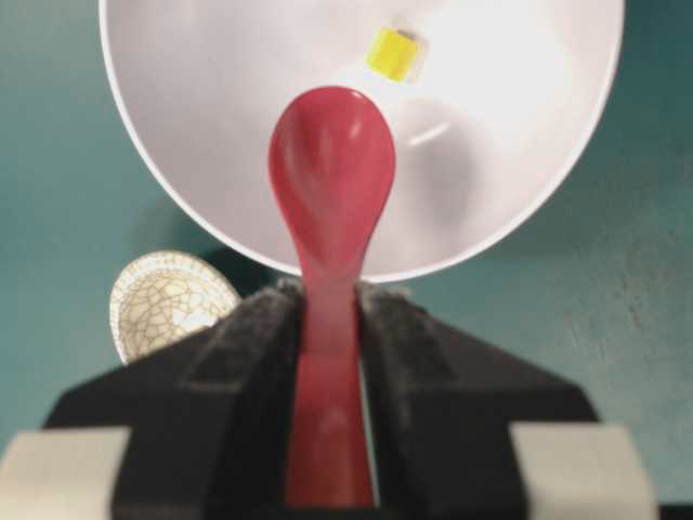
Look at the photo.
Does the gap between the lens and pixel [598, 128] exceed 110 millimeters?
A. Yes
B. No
A. Yes
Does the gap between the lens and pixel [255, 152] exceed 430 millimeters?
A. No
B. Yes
A. No
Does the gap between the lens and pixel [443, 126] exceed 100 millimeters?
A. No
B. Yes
B. Yes
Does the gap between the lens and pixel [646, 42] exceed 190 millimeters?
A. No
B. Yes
B. Yes
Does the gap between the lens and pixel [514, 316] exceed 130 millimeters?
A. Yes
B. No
A. Yes
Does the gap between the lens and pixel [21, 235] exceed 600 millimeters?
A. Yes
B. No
B. No
